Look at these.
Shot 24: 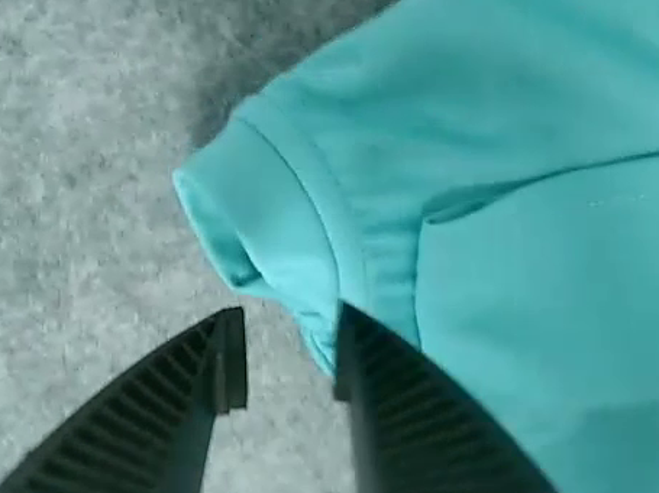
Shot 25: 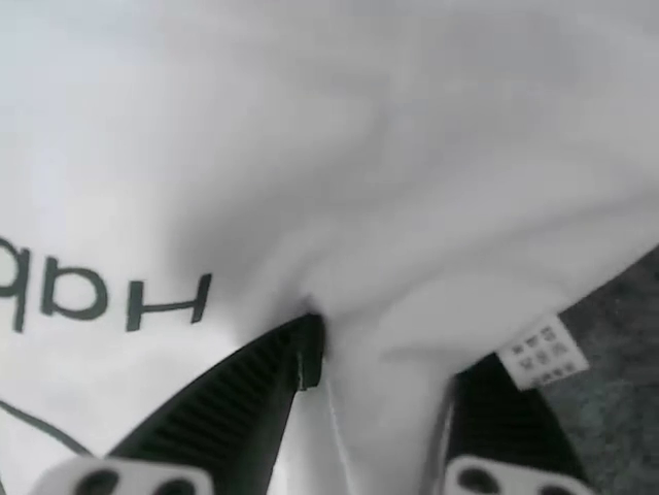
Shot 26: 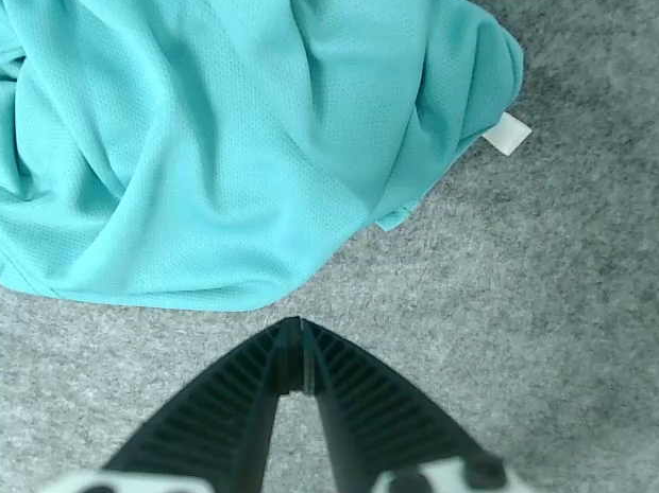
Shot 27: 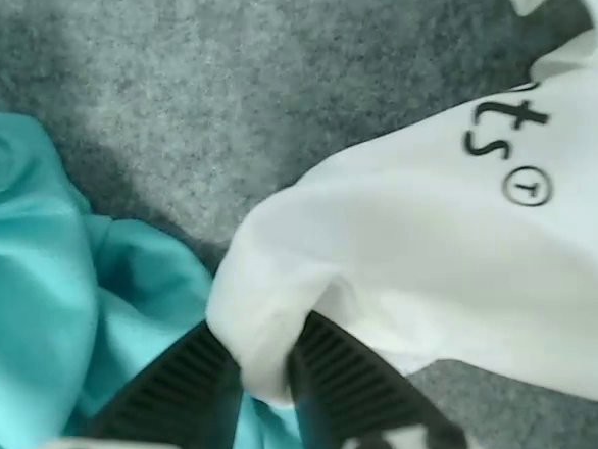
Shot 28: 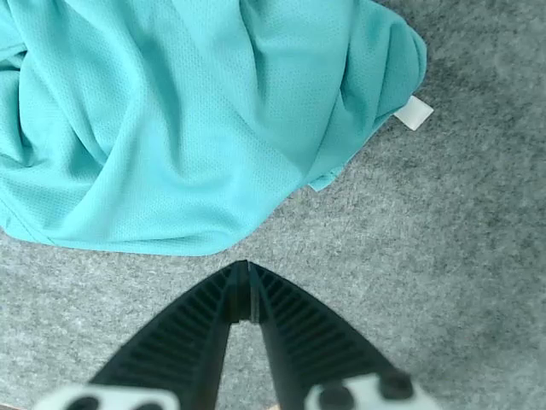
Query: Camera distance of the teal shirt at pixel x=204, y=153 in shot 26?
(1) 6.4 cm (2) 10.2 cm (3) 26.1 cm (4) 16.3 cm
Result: 4
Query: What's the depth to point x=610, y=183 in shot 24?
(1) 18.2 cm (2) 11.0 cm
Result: 1
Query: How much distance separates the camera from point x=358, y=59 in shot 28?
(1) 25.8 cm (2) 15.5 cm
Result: 2
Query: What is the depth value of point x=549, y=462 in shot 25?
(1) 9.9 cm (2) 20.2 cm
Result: 1
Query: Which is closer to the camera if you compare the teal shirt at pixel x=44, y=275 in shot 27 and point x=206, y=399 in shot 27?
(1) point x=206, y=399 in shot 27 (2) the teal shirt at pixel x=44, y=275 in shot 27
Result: 1
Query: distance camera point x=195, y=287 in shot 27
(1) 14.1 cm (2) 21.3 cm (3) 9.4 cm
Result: 1
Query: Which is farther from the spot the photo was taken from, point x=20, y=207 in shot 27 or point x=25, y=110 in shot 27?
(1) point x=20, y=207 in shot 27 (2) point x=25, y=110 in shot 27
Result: 2
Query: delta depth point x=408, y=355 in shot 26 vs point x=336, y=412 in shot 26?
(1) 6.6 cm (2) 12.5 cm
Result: 2
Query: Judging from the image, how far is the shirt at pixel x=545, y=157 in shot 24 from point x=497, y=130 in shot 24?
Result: 1.6 cm
